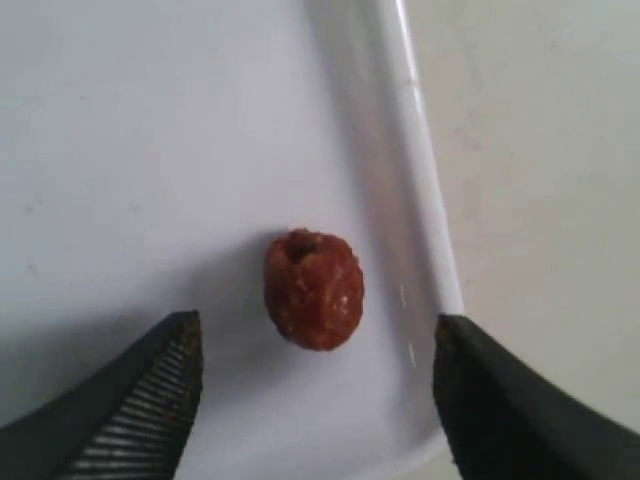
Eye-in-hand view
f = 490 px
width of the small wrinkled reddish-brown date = 2.4 cm
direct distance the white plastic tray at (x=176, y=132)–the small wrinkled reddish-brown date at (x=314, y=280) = 4.7 cm
